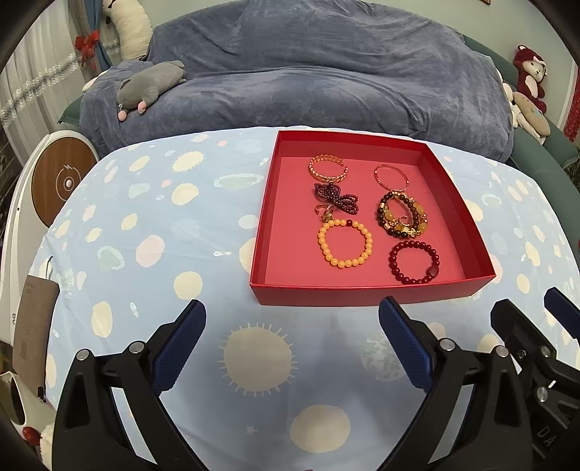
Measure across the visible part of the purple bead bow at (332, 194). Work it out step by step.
Physical span ≈ 6.4 cm
Opposite edges: (314, 184), (358, 208)
Span in pixels = sqrt((358 - 314)^2 + (208 - 184)^2) = 50 px
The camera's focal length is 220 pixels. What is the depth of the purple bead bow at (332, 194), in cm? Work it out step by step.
Depth = focal length * physical span / span in pixels = 220 * 6.4 / 50 = 28.2 cm
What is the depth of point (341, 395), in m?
0.151
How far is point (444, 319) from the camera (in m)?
0.181
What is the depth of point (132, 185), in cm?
33.1
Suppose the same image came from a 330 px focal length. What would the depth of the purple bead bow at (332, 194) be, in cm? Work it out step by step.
Depth = focal length * physical span / span in pixels = 330 * 6.4 / 50 = 42.2 cm
